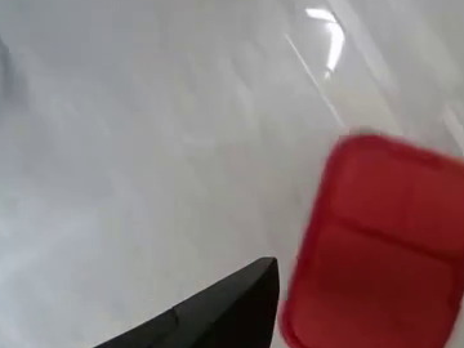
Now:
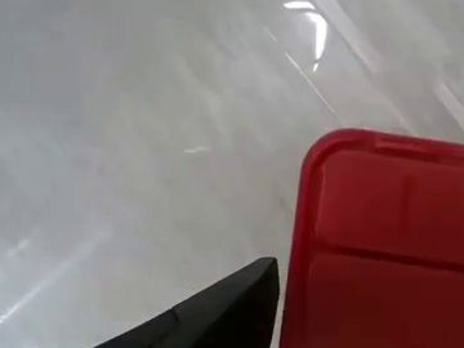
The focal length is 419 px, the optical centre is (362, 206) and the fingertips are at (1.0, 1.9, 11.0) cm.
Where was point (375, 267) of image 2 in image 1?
[375, 247]
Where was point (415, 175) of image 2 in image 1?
[419, 178]
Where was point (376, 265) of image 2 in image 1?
[376, 245]
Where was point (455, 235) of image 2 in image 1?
[445, 229]
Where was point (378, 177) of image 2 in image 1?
[385, 175]
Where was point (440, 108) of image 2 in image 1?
[442, 128]
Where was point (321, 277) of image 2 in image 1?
[329, 247]
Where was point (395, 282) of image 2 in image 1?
[390, 261]
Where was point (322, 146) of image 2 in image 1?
[346, 143]
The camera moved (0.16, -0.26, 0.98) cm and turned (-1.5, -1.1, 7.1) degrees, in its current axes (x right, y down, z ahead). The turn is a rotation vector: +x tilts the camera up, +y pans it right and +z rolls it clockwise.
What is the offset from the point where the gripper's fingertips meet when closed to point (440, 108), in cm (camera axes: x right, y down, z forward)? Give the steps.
In image 1: (442, 128)
Lens distortion: small
Without the rotation = (442, 128) rotated by (1.5, 1.1, -7.1) degrees = (440, 106)
Parallax in y = 106 - 108 = -2 px, too small to triangulate
Depth ≈ 16.7 cm
Right of the camera = (x - centre x) × depth / focal length = (440 - 362) × 16.7 / 419 = 3.1 cm
Down from the camera = (y - centre y) × depth / focal length = (108 - 206) × 16.7 / 419 = -3.9 cm
Offset = (right, down, depth) - fingertips = (3.1, -3.9, 16.7) - (1.0, 1.9, 11.0) = (2.1, -5.8, 5.7) cm
If I closed now, would that point be between the fingertips? no
